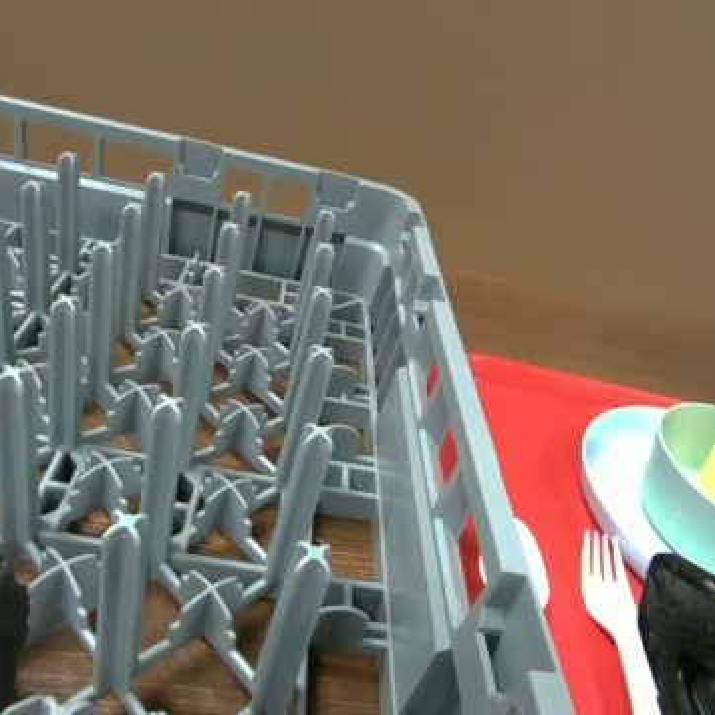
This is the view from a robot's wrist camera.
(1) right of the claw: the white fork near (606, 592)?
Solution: yes
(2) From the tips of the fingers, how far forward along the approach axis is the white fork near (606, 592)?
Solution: 16 centimetres
